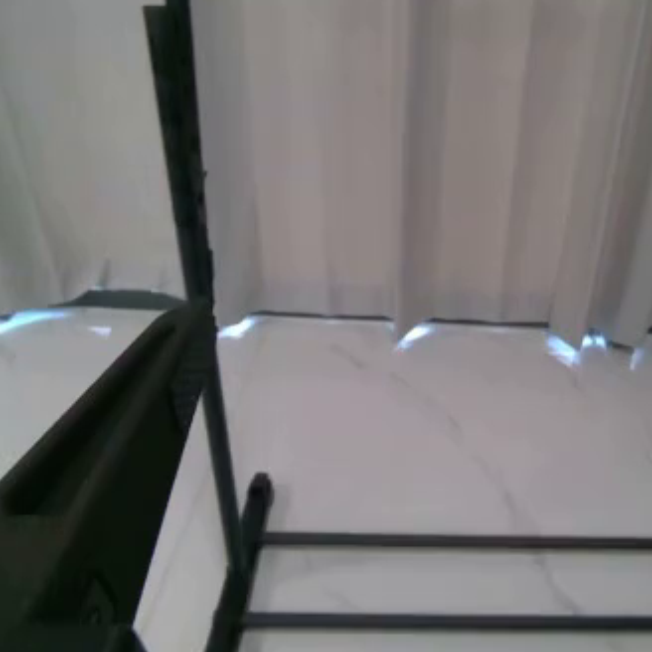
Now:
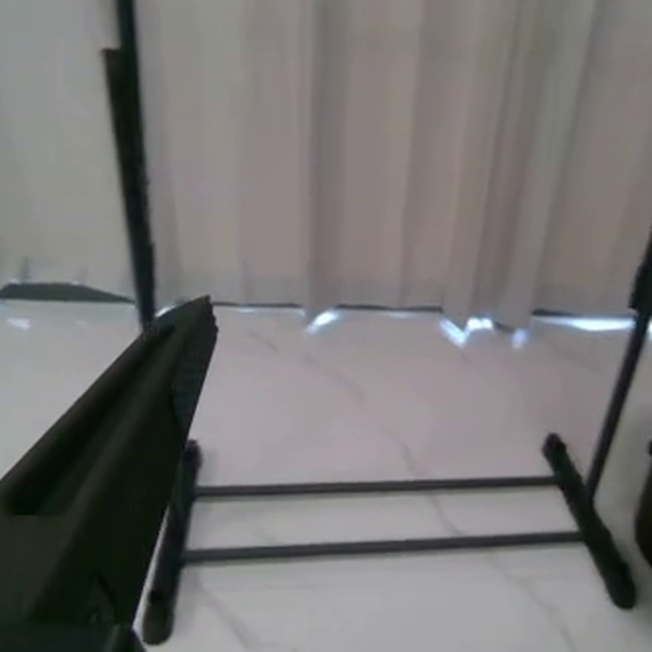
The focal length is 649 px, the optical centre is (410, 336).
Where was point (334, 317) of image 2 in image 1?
[427, 331]
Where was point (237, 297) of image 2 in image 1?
[322, 307]
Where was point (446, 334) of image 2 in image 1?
[555, 355]
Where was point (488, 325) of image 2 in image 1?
[600, 343]
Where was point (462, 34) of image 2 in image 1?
[583, 7]
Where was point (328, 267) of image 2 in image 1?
[421, 275]
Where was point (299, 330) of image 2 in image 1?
[388, 346]
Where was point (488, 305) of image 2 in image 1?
[602, 320]
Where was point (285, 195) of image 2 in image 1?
[375, 196]
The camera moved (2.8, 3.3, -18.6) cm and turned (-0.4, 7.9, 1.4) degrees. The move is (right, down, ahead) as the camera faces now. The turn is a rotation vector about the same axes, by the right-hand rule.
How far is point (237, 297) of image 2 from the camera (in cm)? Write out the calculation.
Same point in image 1: (322, 307)
Lens distortion: small
Corrected for the turn = (322, 307) rotated by (0.4, -7.9, -1.4) degrees = (228, 305)
Shift in x = 228 - 237 = -9 px, too small to triangulate
Depth by eye: about 174.9 cm
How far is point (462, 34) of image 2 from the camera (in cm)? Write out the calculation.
Same point in image 1: (583, 7)
Lens distortion: small
Corrected for the turn = (583, 7) rotated by (0.4, -7.9, -1.4) degrees = (483, 7)
Shift in y = 7 - 34 = -27 px
Pixels from centre = 7 - 336 = -329 px
Depth = (focal length * move down - pixels from centre * move ahead) / shift = (649 * 3.3 - (-329) * (-18.6)) / (-27) = (2141.7 - 6119.4) / (-27) = -3977.7 / (-27) = 147.3 cm
